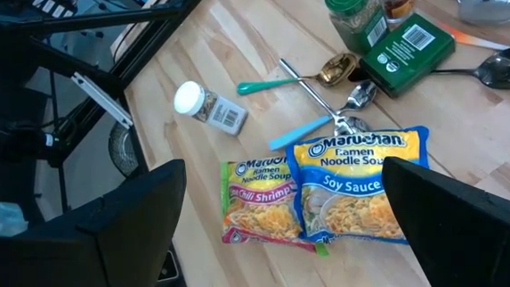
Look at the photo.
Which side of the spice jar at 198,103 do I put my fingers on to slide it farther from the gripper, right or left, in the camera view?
right
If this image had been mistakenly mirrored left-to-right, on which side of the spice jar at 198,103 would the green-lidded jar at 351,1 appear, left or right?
left
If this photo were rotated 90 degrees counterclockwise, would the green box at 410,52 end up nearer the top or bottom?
top
